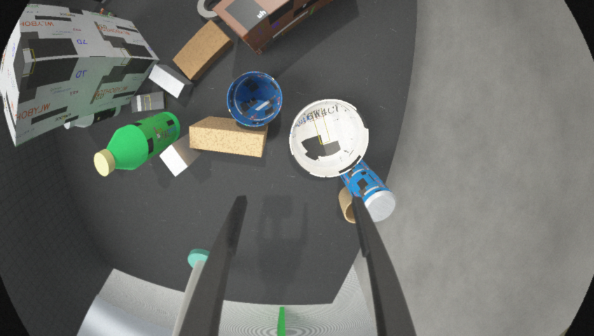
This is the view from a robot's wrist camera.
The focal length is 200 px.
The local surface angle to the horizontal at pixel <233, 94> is 85 deg.
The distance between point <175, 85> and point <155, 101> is 2.7 inches.
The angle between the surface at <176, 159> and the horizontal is 1 deg.
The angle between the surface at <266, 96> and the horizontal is 0 deg.
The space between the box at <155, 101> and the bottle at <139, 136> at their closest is 0.3 inches.
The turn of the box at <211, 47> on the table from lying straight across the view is 39 deg.
